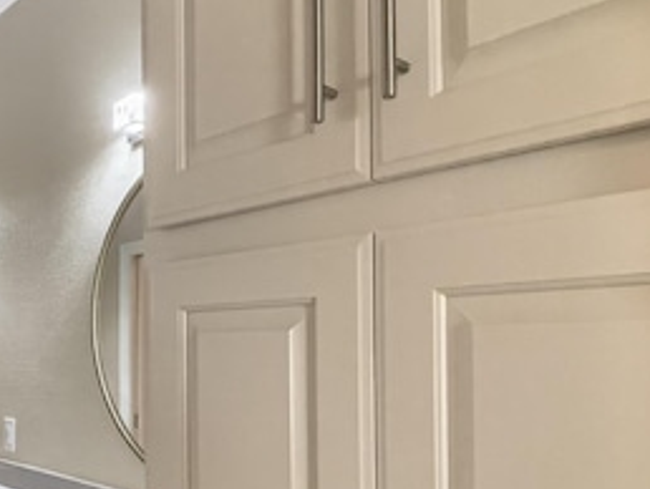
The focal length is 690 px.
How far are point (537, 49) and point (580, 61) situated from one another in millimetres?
38

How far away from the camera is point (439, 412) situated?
2.07ft

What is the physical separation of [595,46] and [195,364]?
48 cm

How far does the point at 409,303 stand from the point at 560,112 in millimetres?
186

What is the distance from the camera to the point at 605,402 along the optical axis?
1.85ft

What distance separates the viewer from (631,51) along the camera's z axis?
583 mm

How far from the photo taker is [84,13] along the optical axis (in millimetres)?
2185

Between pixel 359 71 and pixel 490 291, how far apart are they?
0.81 feet

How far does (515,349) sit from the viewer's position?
1.97 ft

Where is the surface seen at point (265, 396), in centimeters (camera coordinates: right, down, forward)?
(-7, 16, 73)

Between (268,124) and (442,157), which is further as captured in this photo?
(268,124)

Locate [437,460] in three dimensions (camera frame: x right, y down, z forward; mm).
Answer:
(92, 191, 626)

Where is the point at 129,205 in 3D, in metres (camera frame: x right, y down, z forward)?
(-0.57, -0.11, 1.95)

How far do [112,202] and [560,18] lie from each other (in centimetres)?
161

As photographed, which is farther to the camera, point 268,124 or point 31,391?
point 31,391

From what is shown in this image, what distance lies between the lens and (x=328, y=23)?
743mm

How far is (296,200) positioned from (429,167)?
0.15 meters

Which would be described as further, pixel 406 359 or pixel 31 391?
pixel 31 391

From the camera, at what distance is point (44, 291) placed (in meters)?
2.20

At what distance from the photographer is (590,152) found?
60 cm

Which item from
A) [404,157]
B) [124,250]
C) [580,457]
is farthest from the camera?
[124,250]

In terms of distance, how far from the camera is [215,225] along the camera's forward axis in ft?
2.69

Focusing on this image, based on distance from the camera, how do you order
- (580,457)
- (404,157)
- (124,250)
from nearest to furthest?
(580,457)
(404,157)
(124,250)
